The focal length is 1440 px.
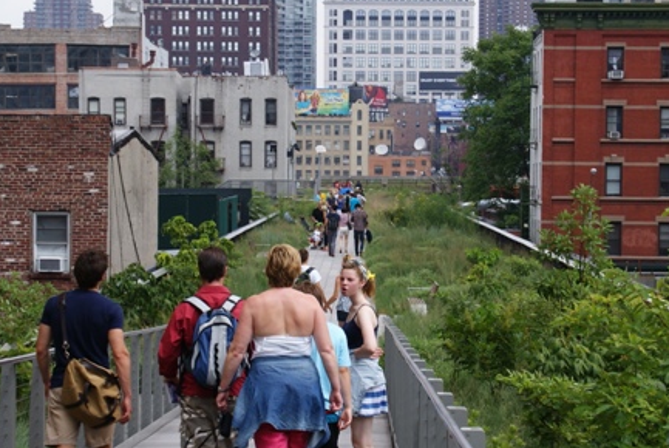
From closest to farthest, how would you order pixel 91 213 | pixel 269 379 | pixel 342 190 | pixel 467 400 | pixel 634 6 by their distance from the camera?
pixel 269 379
pixel 467 400
pixel 91 213
pixel 342 190
pixel 634 6

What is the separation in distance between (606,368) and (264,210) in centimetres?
5399

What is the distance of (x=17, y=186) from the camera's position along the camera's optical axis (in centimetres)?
3269

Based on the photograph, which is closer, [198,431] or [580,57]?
[198,431]

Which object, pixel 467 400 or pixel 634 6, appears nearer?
pixel 467 400

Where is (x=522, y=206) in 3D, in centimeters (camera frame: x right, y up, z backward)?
(954, 90, -7297)

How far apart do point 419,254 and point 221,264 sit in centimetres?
3276

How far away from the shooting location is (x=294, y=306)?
8766 mm

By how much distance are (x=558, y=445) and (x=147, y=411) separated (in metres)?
4.71

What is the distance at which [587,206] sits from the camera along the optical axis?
21.0 metres

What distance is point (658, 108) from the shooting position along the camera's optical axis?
6537 centimetres

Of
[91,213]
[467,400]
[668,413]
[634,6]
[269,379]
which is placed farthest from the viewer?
[634,6]

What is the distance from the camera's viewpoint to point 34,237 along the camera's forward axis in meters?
32.7

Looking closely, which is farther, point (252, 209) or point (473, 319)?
point (252, 209)

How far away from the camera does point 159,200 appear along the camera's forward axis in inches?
1908

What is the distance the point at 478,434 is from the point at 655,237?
6137 cm

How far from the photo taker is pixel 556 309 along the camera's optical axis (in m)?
19.1

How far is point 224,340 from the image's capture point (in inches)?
363

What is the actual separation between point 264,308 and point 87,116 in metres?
24.2

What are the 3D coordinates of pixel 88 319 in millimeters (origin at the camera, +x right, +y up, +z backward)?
(-1597, -618, -9416)

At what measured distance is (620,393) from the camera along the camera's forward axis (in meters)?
12.1

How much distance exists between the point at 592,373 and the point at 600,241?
19.9 ft

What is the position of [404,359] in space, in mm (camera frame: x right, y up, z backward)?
(552, -1073, -11438)
